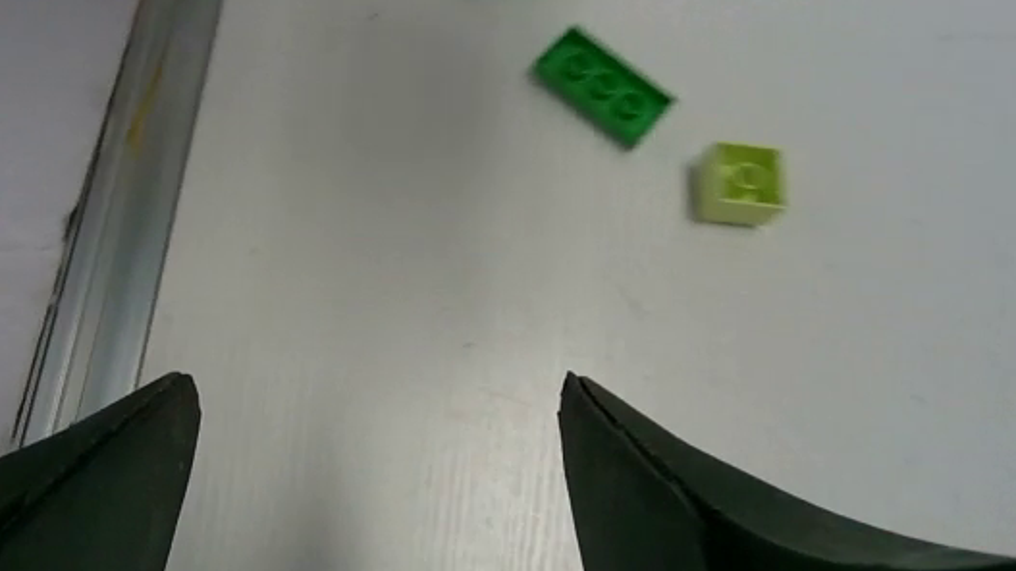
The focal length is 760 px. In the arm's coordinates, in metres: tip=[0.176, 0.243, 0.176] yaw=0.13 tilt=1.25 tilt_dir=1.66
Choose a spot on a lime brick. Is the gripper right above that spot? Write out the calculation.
Lime brick: pixel (741, 188)
Spot straight below the gripper: (343, 494)
Gap right in the picture ≈ 0.172 m
Gap up in the picture ≈ 0.136 m
Picture right, in the arm's axes = (cos(yaw), sin(yaw)) = (cos(0.13), sin(0.13)) = (0.992, 0.130)
Picture up, in the arm's axes = (-sin(yaw), cos(yaw)) = (-0.130, 0.992)
Move = gap right × picture right + gap up × picture up = 0.172 × (0.992, 0.130) + 0.136 × (-0.130, 0.992) = (0.153, 0.157) m
New position = tip + move = (0.176, 0.243) + (0.153, 0.157) = (0.329, 0.400) m
Distance to move = √(0.153² + 0.157²) = 0.219 m
Lined up (within 0.02 m)? 0.219 ≥ 0.02, so no
